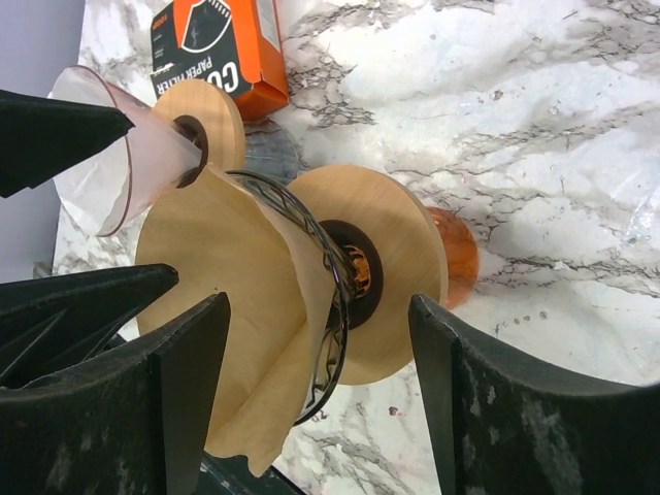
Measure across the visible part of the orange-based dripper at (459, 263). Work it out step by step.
True span ~ 7.0 cm
Endpoints: (449, 211), (466, 298)
Span in pixels = sqrt((466 - 449)**2 + (298 - 211)**2) = 89 px
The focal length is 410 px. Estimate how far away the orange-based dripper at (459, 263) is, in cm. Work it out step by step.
Depth = focal length * true span / span in pixels = 410 * 7.0 / 89 = 32.2 cm
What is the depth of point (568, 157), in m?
0.279
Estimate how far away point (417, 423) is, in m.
0.350
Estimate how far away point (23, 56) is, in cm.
61.8
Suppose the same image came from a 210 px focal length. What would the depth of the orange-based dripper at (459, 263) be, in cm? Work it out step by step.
Depth = focal length * true span / span in pixels = 210 * 7.0 / 89 = 16.5 cm
